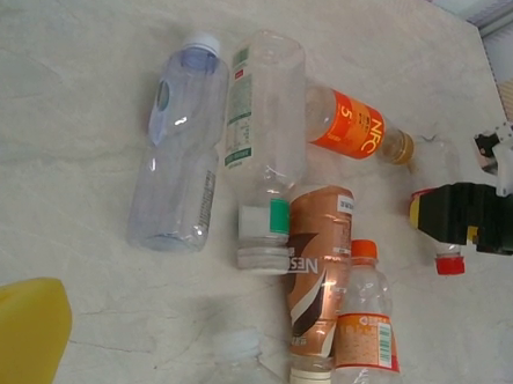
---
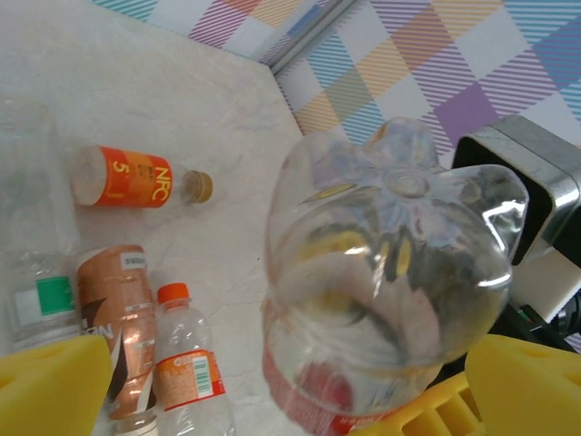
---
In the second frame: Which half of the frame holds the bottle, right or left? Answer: Left.
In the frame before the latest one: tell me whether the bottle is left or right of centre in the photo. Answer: Left.
